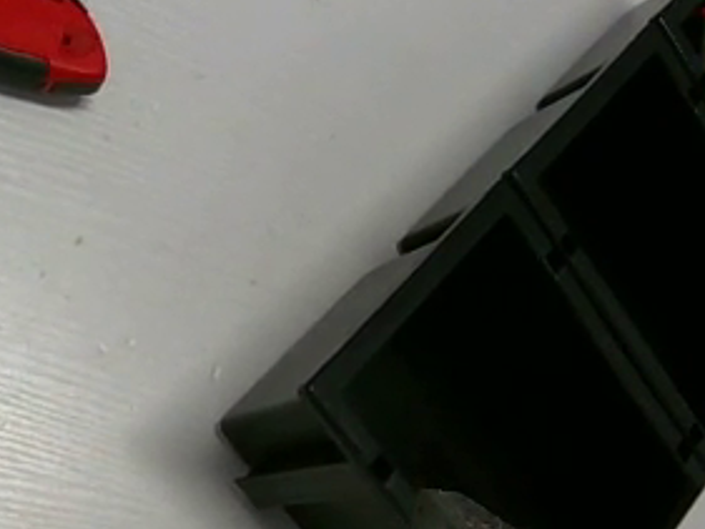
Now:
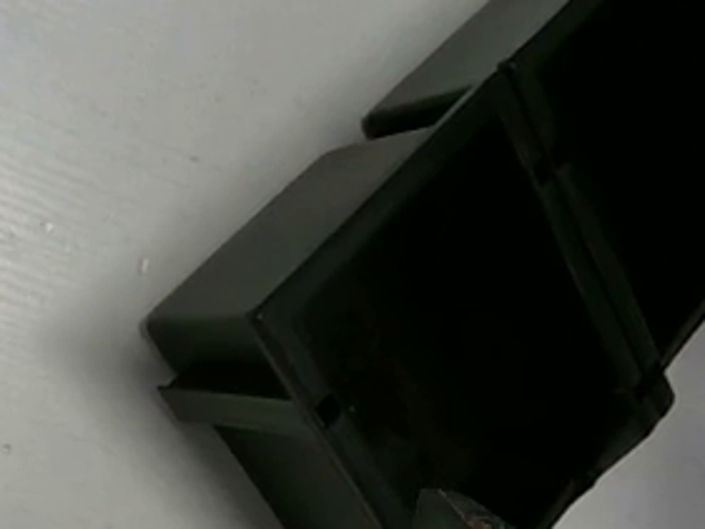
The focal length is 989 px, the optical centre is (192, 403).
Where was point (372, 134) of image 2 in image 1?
[405, 250]
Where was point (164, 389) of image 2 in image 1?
[241, 481]
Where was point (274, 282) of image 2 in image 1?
[324, 359]
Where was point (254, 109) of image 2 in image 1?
[302, 238]
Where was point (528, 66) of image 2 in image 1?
[529, 172]
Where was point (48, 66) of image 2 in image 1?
[124, 214]
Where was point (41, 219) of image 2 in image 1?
[125, 337]
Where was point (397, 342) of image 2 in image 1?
[454, 433]
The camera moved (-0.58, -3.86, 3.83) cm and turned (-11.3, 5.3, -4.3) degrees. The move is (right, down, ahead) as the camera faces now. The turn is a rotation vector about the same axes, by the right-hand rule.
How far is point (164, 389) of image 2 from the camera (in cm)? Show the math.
Match in image 1: (241, 481)
Lens distortion: small
With the camera's turn undone = (241, 481) rotated by (11.3, -5.3, 4.3) degrees = (151, 285)
Parallax in y = 285 - 389 = -104 px
Pixels from centre = 285 - 403 = -118 px
Depth = (focal length × move down - pixels from centre × move ahead) / parallax = (989 × (-3.86) - (-118) × 3.83) / (-104) = (-3817.54 - (-451.94)) / (-104) = -3365.6 / (-104) = 32.4 cm
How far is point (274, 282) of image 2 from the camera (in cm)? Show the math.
Match in image 1: (324, 359)
Lens distortion: small
With the camera's turn undone = (324, 359) rotated by (11.3, -5.3, 4.3) degrees = (244, 167)
Parallax in y = 167 - 282 = -115 px
Pixels from centre = 167 - 403 = -236 px
Depth = (focal length × move down - pixels from centre × move ahead) / parallax = (989 × (-3.86) - (-236) × 3.83) / (-115) = (-3817.54 - (-903.88)) / (-115) = -2913.66 / (-115) = 25.3 cm
